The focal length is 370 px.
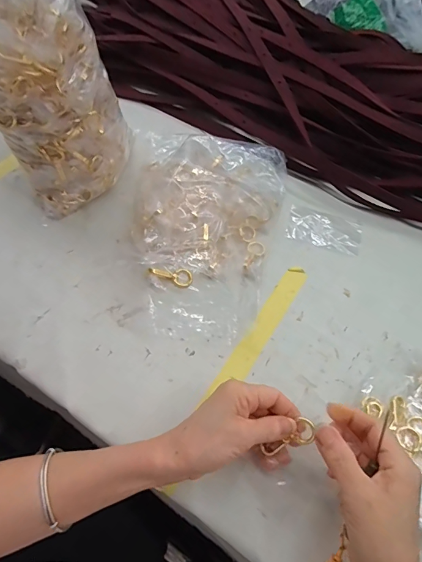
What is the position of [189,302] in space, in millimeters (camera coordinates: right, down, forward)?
(-24, 24, 409)

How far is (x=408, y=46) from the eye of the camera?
22.03 inches

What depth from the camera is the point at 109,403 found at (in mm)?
353

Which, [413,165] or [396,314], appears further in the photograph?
[413,165]

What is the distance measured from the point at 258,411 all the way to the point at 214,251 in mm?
189

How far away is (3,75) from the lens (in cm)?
31.1

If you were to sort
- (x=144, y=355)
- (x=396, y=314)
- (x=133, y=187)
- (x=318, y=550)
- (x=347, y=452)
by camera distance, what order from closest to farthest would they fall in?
(x=347, y=452) → (x=318, y=550) → (x=144, y=355) → (x=396, y=314) → (x=133, y=187)

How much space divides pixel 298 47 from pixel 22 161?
39.0 centimetres

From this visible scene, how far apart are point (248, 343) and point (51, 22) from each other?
33.6 cm

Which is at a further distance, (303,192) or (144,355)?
(303,192)

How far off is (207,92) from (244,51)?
0.074 meters

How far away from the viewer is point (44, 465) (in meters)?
0.293

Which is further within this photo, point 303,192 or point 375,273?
point 303,192

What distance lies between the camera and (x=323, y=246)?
454 millimetres

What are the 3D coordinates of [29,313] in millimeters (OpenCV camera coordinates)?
(-189, 33, 389)

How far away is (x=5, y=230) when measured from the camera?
442 millimetres

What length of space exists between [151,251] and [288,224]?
0.173 meters

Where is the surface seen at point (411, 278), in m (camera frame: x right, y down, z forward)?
(0.235, -0.003, 0.437)

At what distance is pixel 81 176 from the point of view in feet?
1.380

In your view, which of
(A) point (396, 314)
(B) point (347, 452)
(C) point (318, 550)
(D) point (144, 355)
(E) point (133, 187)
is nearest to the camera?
(B) point (347, 452)

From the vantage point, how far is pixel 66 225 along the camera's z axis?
1.475 feet

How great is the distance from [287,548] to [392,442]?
0.430 feet

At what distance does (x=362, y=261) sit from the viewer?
0.444 m
